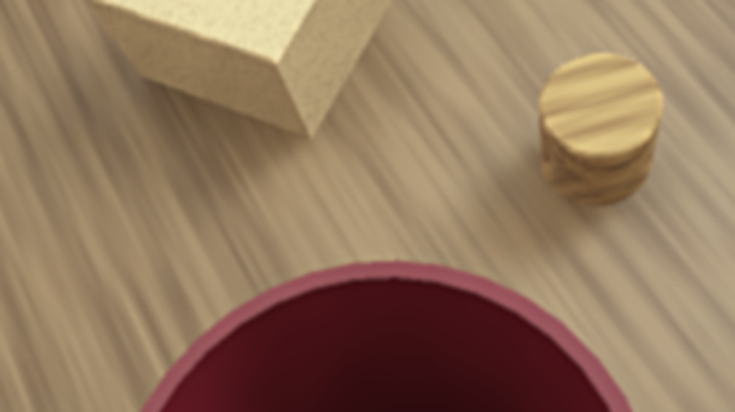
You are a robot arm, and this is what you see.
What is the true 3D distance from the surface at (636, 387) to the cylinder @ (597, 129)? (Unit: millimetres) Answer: Straight line: 66 mm.
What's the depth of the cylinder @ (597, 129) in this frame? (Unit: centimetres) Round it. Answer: About 23 cm from the camera.
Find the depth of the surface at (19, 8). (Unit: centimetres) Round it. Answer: The camera is 33 cm from the surface at (19, 8).
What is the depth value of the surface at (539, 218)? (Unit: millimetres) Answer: Estimated at 255 mm.
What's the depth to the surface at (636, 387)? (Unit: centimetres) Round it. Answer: The depth is 23 cm.
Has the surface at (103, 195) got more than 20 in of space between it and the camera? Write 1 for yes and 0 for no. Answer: 0
